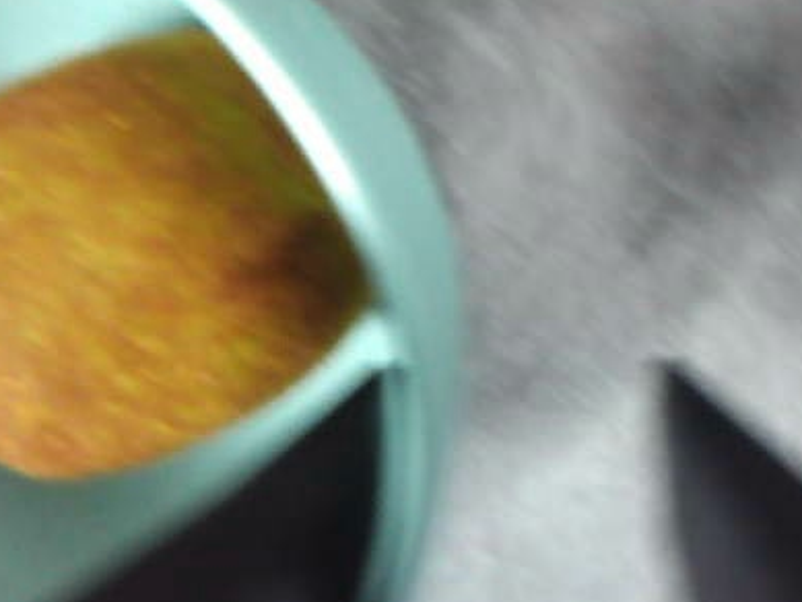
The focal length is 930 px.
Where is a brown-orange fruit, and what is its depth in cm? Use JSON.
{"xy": [112, 258], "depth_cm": 11.2}
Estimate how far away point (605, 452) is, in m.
0.150
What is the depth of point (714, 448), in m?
0.095
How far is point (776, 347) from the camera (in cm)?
13.8
